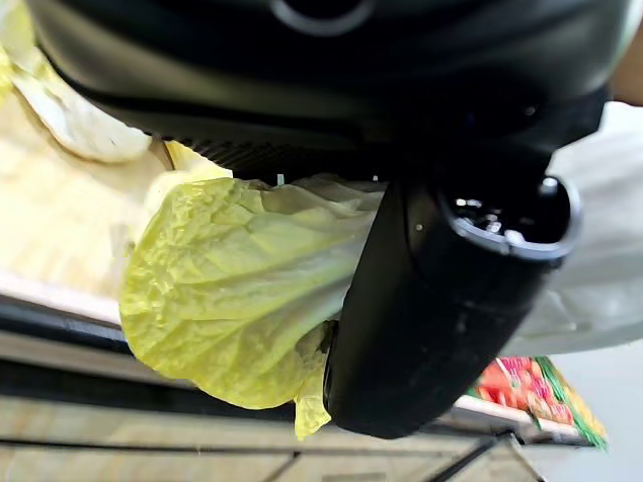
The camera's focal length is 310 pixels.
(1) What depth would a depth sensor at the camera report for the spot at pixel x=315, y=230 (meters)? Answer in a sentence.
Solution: The picture puts the spot at pixel x=315, y=230 at a depth of 0.083 metres.
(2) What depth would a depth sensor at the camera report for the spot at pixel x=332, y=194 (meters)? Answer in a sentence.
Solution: The picture puts the spot at pixel x=332, y=194 at a depth of 0.084 metres.
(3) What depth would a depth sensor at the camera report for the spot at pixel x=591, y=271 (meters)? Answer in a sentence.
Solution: The picture puts the spot at pixel x=591, y=271 at a depth of 0.077 metres.
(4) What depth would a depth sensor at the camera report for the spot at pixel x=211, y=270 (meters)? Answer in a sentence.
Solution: The picture puts the spot at pixel x=211, y=270 at a depth of 0.086 metres.
